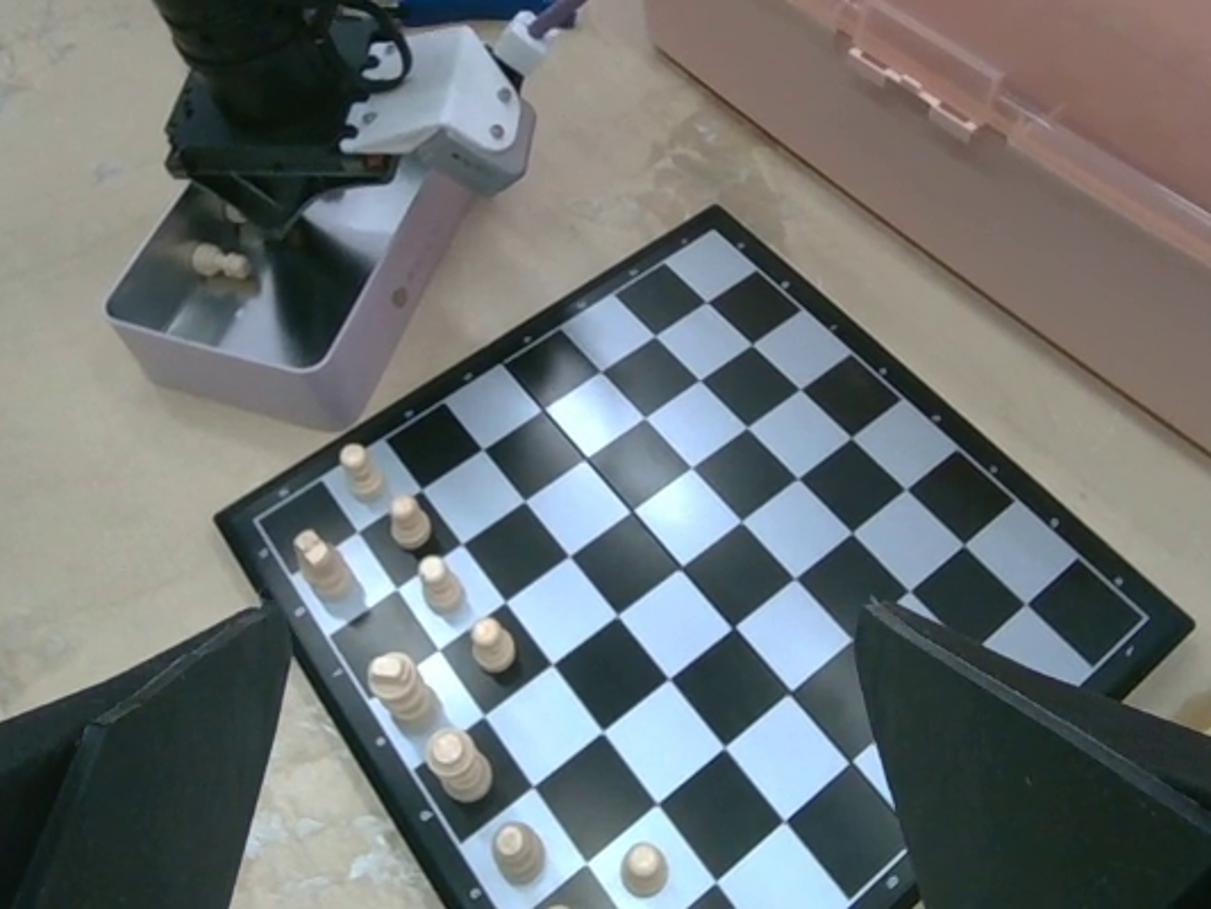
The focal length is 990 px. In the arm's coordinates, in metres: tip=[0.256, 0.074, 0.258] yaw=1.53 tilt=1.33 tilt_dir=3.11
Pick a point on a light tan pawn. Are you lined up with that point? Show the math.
Light tan pawn: at (453, 760)
Going straight down, the gripper lands at: (604, 858)
Gap right in the image ≈ -0.047 m
Gap up in the image ≈ 0.023 m
Image right, in the arm's axes = (cos(yaw), sin(yaw)) = (cos(1.53), sin(1.53)) = (0.041, 0.999)
Image up, in the arm's axes = (-sin(yaw), cos(yaw)) = (-0.999, 0.041)
Move = gap right × image right + gap up × image up = -0.047 × (0.041, 0.999) + 0.023 × (-0.999, 0.041) = (-0.025, -0.046) m
Goal = tip + move = (0.256, 0.074) + (-0.025, -0.046) = (0.231, 0.028) m
Distance to move = √((-0.025)² + (-0.046)²) = 0.052 m
Lined up (within 0.02 m)? 0.052 ≥ 0.02, so no
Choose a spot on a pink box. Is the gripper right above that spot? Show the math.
Pink box: at (1134, 44)
Going straight down, the gripper lands at: (604, 858)
Gap right in the image ≈ 0.196 m
Gap up in the image ≈ 0.238 m
Image right, in the arm's axes = (cos(yaw), sin(yaw)) = (cos(1.53), sin(1.53)) = (0.041, 0.999)
Image up, in the arm's axes = (-sin(yaw), cos(yaw)) = (-0.999, 0.041)
Move = gap right × image right + gap up × image up = 0.196 × (0.041, 0.999) + 0.238 × (-0.999, 0.041) = (-0.230, 0.206) m
Goal = tip + move = (0.256, 0.074) + (-0.230, 0.206) = (0.026, 0.280) m
Distance to move = √((-0.230)² + 0.206²) = 0.309 m
Lined up (within 0.02 m)? 0.309 ≥ 0.02, so no
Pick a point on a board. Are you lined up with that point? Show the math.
Board: at (694, 478)
Going straight down, the gripper lands at: (604, 858)
Gap right in the image ≈ 0.041 m
Gap up in the image ≈ 0.147 m
Image right, in the arm's axes = (cos(yaw), sin(yaw)) = (cos(1.53), sin(1.53)) = (0.041, 0.999)
Image up, in the arm's axes = (-sin(yaw), cos(yaw)) = (-0.999, 0.041)
Move = gap right × image right + gap up × image up = 0.041 × (0.041, 0.999) + 0.147 × (-0.999, 0.041) = (-0.145, 0.047) m
Goal = tip + move = (0.256, 0.074) + (-0.145, 0.047) = (0.111, 0.121) m
Distance to move = √((-0.145)² + 0.047²) = 0.152 m
Lined up (within 0.02 m)? 0.152 ≥ 0.02, so no
